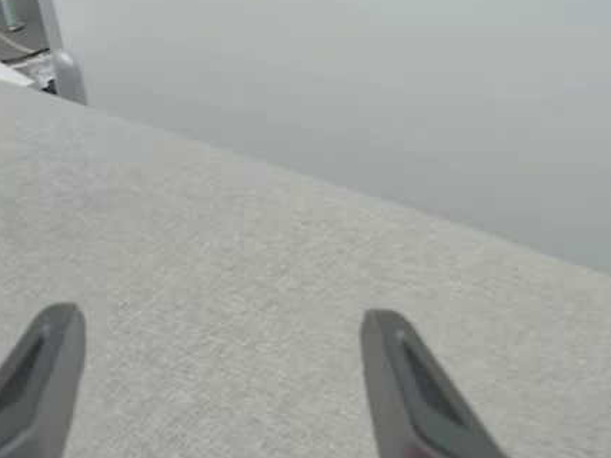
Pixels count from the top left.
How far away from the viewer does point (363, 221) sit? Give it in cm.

About 41.4 centimetres

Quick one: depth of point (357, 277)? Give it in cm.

About 36.3 centimetres

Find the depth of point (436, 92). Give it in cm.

About 58.9 centimetres

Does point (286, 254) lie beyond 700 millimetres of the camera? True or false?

False

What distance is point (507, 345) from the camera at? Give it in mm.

About 331 millimetres

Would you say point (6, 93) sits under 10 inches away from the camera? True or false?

False

